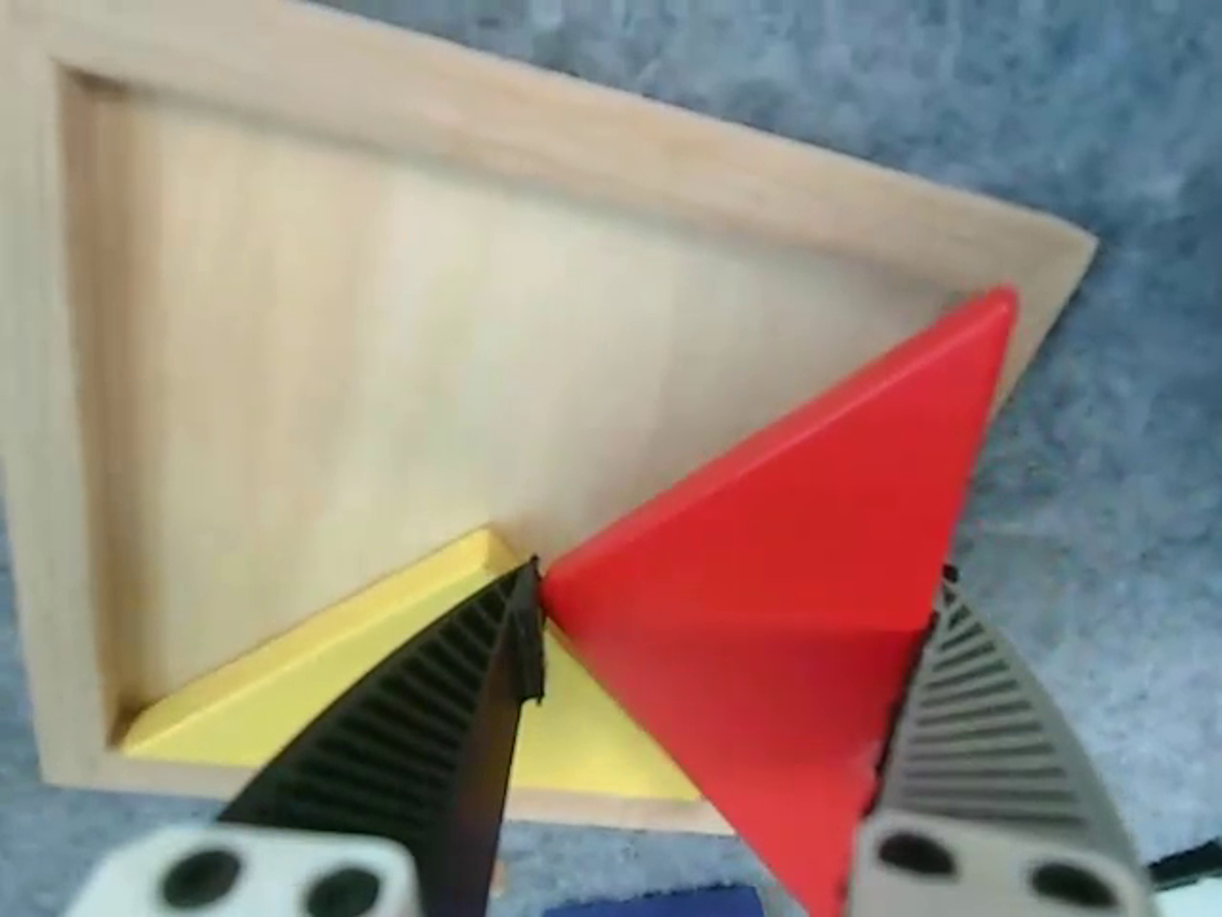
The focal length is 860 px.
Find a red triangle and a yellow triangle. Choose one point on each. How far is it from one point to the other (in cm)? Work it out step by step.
Red triangle: at (749, 610), depth ≈ 10.9 cm
Yellow triangle: at (235, 715), depth ≈ 13.0 cm
Difference across the image ≈ 7.6 cm
Depth difference = 13.0 - 10.9 = 2.1 cm
Straight-line distance = √(difference across the image² + depth difference²) = √(7.6² + 2.1²) = 7.9 cm
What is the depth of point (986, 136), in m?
0.103
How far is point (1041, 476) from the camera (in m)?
0.133
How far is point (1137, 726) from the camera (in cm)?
17.1
